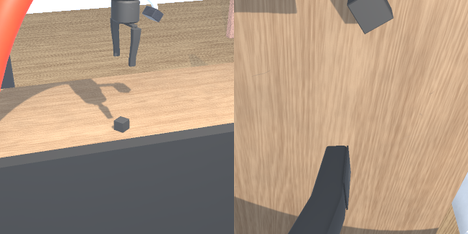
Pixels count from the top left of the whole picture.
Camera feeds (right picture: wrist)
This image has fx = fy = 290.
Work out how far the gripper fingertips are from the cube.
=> 17.8 cm
